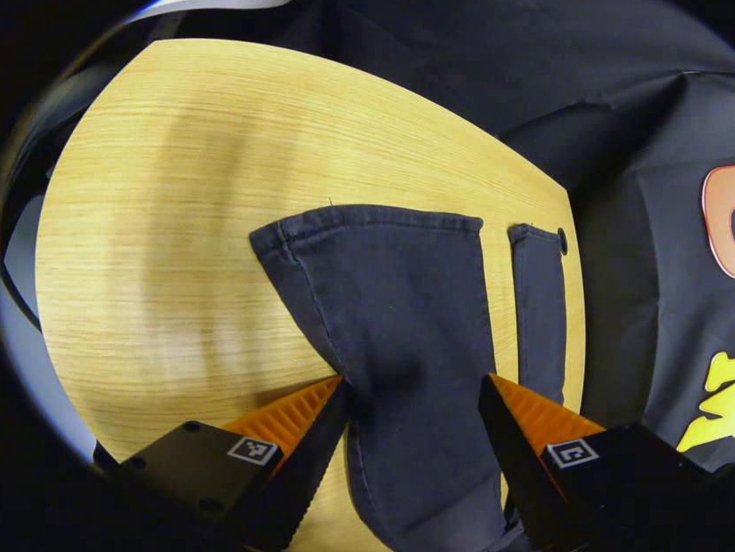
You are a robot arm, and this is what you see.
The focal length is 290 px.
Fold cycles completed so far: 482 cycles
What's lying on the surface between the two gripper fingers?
It's a piece of dark denim-like fabric with stitched edges, probably part of a garment.
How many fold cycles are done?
482 cycles
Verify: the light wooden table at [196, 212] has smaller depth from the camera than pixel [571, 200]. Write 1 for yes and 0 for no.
1
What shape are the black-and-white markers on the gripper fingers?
Roughly square
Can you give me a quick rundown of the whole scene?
A two-fingered gripper with orange ribbed pads is reaching over dark stitched cloth on a light wood-grain tabletop. A narrower strip of similar cloth lies to the right. Black sheeting surrounds the table, with parts of a reddish and a yellow cutout shape visible at the right edge.
